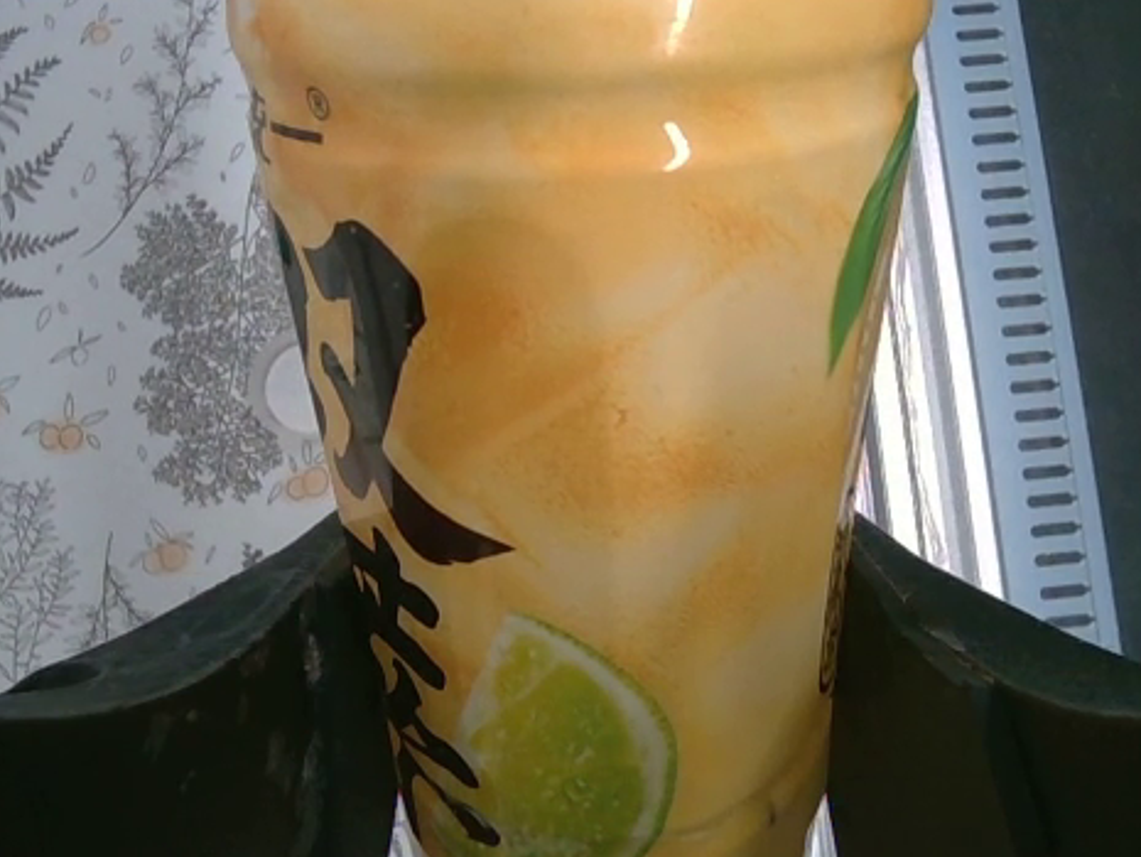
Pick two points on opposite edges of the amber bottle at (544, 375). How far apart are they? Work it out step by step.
True size ≈ 5.0 cm
Opposite edges: (307, 375), (869, 375)
Size in pixels = 869 - 307 = 562 px
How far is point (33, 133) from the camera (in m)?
0.382
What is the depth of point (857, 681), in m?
0.102
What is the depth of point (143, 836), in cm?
6.1
